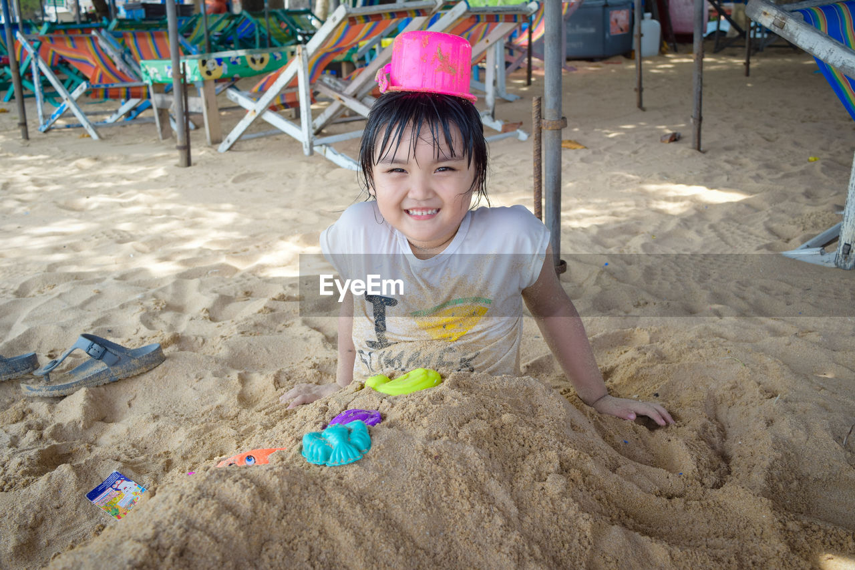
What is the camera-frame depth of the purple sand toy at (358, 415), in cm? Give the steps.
Edges: (331, 420), (381, 421)
Real size across the view ≈ 10.6 cm
Size in pixels = √((381 − 331)² + (421 − 420)²) = 50 px
Focal length ≈ 630 px
Depth = focal length × real size / size in pixels = 630 × 10.6 / 50 = 133.6 cm
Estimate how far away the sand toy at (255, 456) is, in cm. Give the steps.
Edges: (216, 466), (286, 448)
Real size across the view ≈ 16.0 cm
Size in pixels = √((286 − 216)² + (466 − 448)²) = 72 px
Depth = focal length × real size / size in pixels = 630 × 16.0 / 72 = 140.0 cm
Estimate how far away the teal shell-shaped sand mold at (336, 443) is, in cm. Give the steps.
Edges: (302, 451), (370, 439)
Real size across the view ≈ 13.4 cm
Size in pixels = √((370 − 302)² + (451 − 439)²) = 69 px
Depth = focal length × real size / size in pixels = 630 × 13.4 / 69 = 122.3 cm
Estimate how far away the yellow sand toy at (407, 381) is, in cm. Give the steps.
Edges: (365, 386), (440, 374)
Real size across the view ≈ 18.2 cm
Size in pixels = √((440 − 365)² + (386 − 374)²) = 76 px
Depth = focal length × real size / size in pixels = 630 × 18.2 / 76 = 150.9 cm
